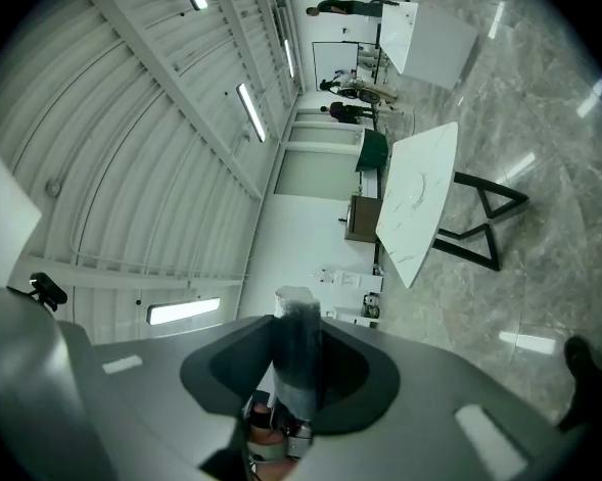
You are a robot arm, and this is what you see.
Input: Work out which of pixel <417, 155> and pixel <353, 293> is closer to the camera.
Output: pixel <417, 155>
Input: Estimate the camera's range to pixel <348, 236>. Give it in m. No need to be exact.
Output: 3.1
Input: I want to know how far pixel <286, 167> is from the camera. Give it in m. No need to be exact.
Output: 4.3
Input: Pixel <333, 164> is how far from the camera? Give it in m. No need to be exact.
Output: 4.1
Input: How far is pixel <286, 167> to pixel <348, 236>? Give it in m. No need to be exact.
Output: 2.7
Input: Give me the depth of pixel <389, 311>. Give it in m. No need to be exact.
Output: 2.2
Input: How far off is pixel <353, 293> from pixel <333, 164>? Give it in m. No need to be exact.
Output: 3.4
